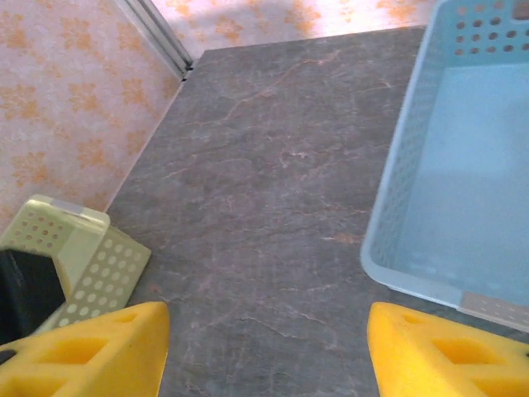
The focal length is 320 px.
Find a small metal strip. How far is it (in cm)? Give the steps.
Position in the image: (497, 310)
Opposite edges: (493, 321), (499, 300)
Apparent size = sqrt((499 - 493)^2 + (321 - 300)^2) = 22 px
True size: about 1.3 cm
Distance from the camera = focal length * true size / apparent size = 320 * 1.3 / 22 = 18.9 cm
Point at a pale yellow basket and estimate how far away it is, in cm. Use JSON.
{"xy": [100, 262], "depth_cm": 35.7}
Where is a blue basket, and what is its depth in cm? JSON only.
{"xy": [447, 241], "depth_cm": 28.2}
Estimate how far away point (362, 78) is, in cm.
42.0
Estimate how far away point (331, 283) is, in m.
0.31
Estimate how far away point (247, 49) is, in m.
0.57
